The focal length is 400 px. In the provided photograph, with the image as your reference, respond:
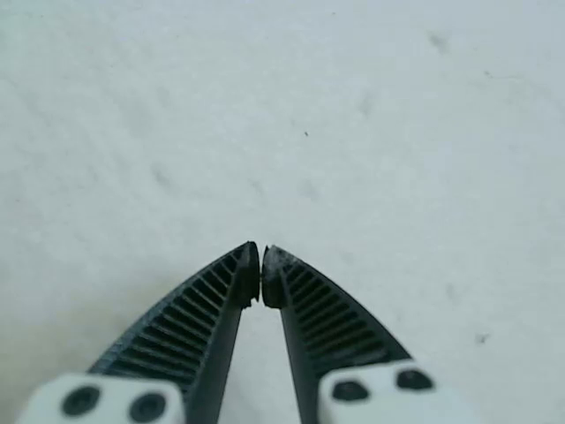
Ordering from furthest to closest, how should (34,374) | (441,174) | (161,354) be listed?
(441,174)
(34,374)
(161,354)

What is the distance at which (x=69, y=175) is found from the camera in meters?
0.172

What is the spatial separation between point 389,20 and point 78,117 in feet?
0.566

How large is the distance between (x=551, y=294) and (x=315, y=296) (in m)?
0.155

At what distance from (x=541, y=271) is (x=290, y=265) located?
15.2 centimetres

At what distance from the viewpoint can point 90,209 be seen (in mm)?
169

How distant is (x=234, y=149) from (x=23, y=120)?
0.093m

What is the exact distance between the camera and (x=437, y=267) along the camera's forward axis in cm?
19.2

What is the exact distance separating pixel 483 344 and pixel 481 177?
85 mm

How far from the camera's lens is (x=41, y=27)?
0.192 m

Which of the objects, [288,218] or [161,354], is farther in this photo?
[288,218]

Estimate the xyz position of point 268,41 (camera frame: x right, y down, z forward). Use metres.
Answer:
(-0.005, -0.085, 0.209)

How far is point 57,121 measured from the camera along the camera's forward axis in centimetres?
17.9

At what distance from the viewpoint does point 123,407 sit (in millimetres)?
72

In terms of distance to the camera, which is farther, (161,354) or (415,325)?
(415,325)

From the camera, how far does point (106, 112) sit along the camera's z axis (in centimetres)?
18.3

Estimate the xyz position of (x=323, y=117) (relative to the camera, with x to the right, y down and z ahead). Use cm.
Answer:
(2.3, -4.4, 20.1)

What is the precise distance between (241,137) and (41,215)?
0.299 ft

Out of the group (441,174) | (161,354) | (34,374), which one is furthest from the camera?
(441,174)

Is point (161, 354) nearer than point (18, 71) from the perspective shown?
Yes

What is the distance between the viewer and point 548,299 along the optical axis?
0.197m

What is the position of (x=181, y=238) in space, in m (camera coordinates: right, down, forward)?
(-0.041, 0.014, 0.171)

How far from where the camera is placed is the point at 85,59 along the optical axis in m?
0.190
